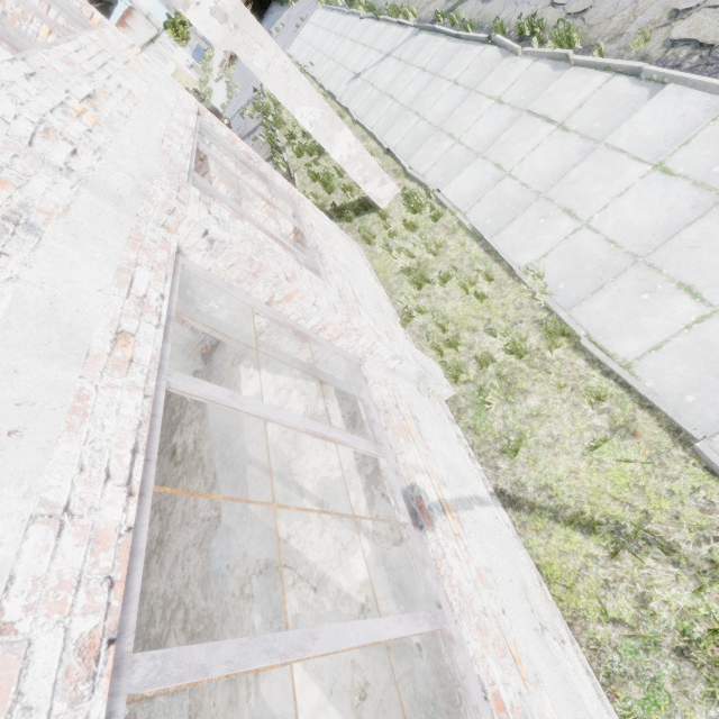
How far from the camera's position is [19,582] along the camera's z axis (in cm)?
100

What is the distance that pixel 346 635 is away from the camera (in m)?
1.79

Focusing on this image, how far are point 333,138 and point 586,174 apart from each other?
470cm

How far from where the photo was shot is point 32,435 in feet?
4.06

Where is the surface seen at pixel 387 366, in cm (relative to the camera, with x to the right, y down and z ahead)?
(34, 9, 446)

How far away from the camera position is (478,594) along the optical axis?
2.69m

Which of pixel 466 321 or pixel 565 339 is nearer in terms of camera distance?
pixel 565 339

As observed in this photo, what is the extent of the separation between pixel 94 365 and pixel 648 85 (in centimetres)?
759

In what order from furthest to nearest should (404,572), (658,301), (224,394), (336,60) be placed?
(336,60) → (658,301) → (404,572) → (224,394)

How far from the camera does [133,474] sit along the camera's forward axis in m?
1.40

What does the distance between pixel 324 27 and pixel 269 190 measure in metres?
19.1

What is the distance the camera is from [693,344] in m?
3.73

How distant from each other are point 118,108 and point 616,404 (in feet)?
19.5

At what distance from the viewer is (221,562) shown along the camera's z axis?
5566 mm

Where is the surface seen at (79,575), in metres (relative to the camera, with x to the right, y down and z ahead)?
(-0.86, 0.66, 1.10)

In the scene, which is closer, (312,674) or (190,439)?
(312,674)

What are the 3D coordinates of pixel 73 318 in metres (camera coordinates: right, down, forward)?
(-1.31, -0.19, 1.65)

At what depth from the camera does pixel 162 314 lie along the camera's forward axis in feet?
6.88

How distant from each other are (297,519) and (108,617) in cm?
401

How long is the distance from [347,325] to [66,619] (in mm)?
3121

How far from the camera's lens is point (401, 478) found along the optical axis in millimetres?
3203

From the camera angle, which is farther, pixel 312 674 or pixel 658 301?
pixel 658 301

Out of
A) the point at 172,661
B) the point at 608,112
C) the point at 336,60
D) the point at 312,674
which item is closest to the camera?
the point at 172,661
